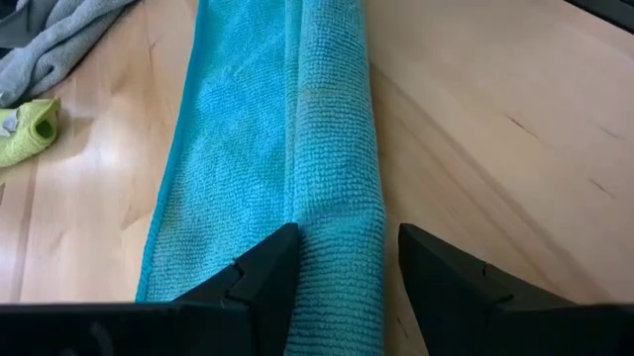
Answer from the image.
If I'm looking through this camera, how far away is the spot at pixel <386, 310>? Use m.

0.10 m

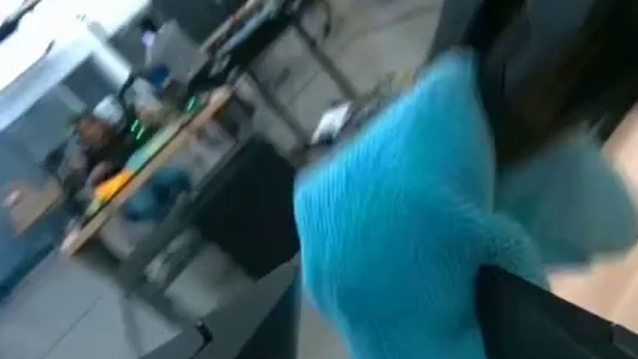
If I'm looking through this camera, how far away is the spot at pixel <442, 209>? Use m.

0.10 m

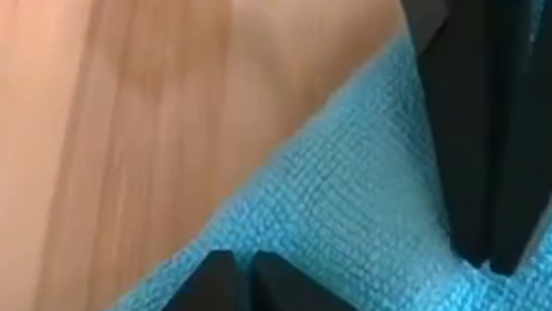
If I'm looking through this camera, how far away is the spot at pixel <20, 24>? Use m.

0.14 m

